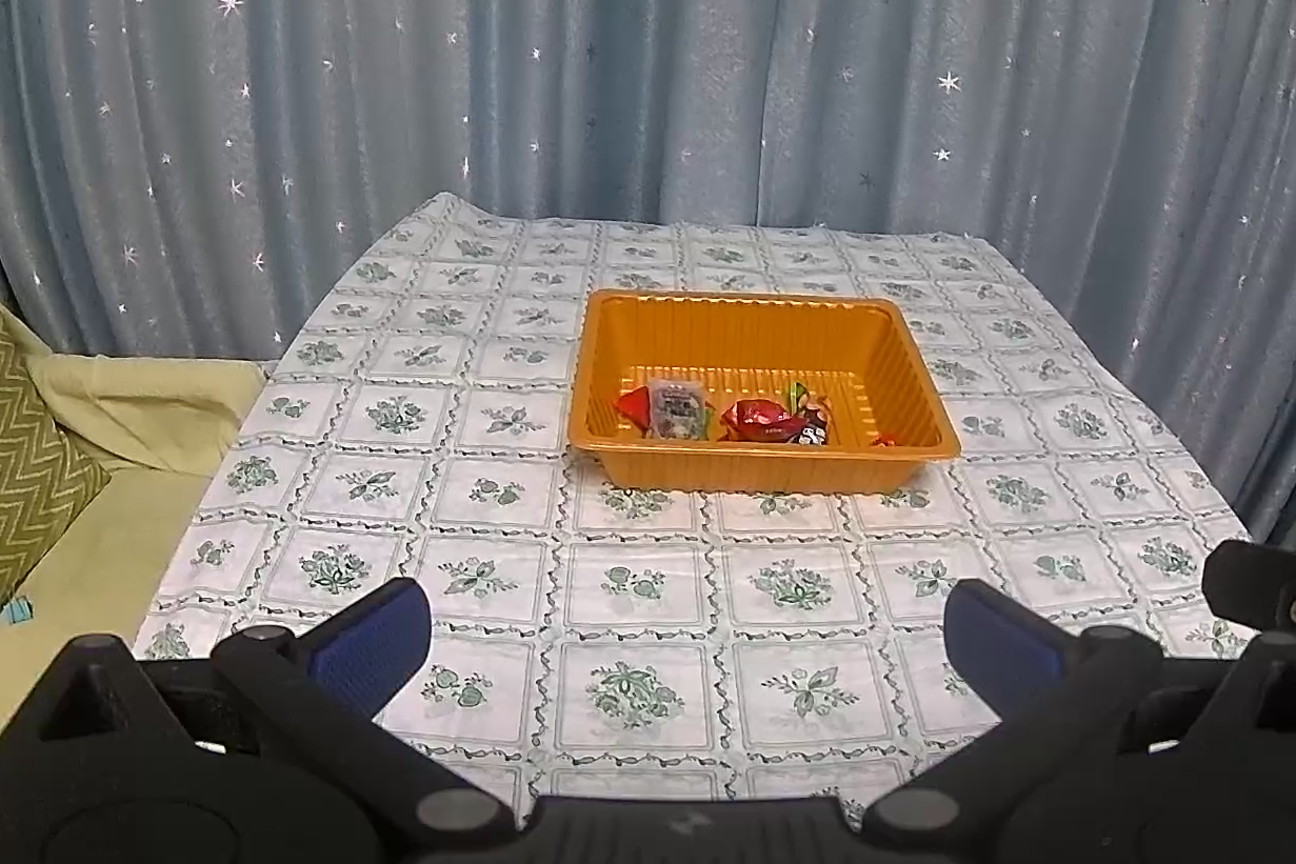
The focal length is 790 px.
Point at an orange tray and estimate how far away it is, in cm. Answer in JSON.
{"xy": [852, 353], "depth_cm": 70.1}
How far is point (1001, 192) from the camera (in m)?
1.059
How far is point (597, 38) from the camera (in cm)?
94.4
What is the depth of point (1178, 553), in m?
0.523
